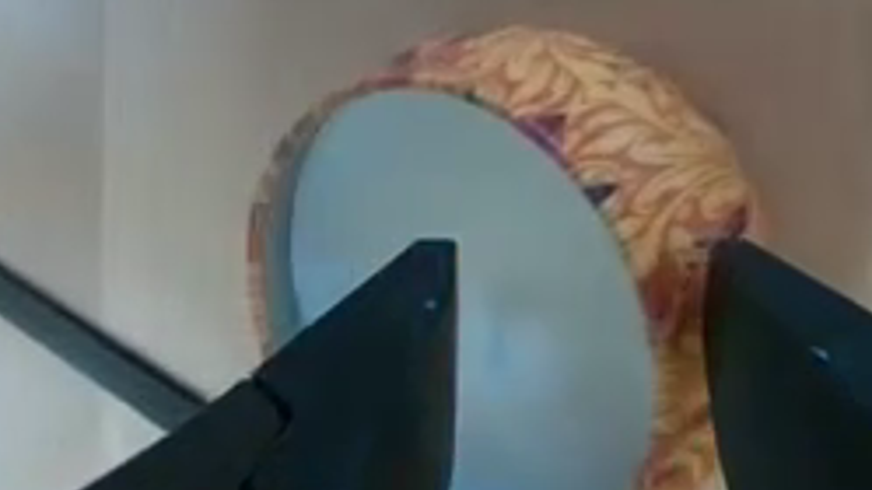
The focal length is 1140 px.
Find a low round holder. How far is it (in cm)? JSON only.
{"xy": [520, 148], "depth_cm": 11.6}
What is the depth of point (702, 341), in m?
0.108
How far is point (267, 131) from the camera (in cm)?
18.5
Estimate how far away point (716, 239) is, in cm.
11.3
